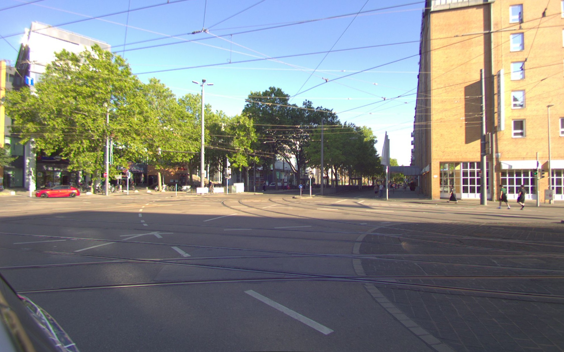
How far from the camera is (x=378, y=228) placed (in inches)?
419

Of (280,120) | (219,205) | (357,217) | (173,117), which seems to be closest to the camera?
(357,217)

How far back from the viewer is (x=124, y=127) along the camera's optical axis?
130 ft

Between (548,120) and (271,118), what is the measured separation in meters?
38.8

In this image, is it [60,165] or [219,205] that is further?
[60,165]

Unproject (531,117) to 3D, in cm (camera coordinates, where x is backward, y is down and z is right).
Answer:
(-2797, -538, 2427)

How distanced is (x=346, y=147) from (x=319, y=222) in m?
39.5

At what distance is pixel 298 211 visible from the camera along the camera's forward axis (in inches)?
679

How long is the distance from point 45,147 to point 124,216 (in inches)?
1409

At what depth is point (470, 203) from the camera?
2780 cm

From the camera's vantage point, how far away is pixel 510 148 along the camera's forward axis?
28292 millimetres

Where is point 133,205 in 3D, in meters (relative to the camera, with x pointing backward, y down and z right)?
(-21.25, 2.13, -10.48)

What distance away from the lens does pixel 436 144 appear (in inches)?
1190

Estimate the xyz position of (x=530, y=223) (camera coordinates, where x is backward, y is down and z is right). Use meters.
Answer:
(-11.94, 1.95, 10.30)

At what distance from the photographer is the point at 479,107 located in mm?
29290

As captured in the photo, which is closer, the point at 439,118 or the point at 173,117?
the point at 439,118

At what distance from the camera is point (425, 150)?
3912 centimetres

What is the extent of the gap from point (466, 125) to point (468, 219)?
20.2 meters

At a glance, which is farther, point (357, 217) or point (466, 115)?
point (466, 115)

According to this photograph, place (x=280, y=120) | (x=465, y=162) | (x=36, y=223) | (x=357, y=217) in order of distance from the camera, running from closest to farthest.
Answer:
(x=36, y=223) < (x=357, y=217) < (x=465, y=162) < (x=280, y=120)

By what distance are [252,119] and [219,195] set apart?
14755mm

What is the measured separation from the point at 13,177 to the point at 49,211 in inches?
2161

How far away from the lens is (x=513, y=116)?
28.3 metres
